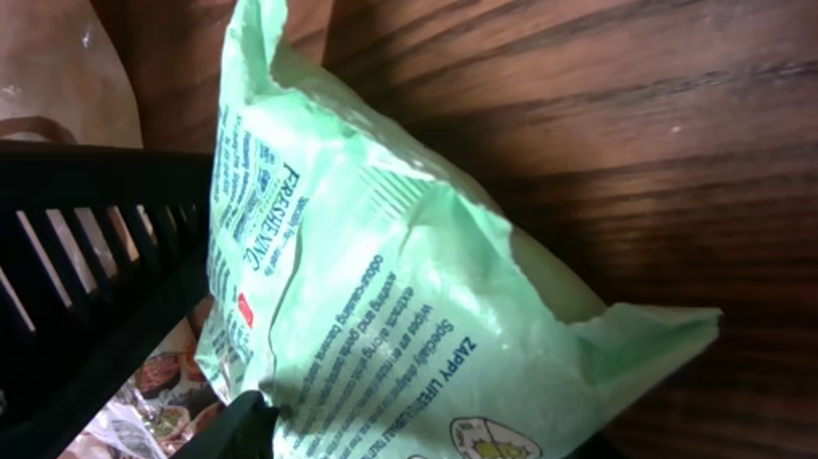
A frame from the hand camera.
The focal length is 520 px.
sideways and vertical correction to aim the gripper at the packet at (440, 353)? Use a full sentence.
Pointing the fingers straight at the packet at (440, 353) calls for a shift of 0 cm right and 3 cm up.
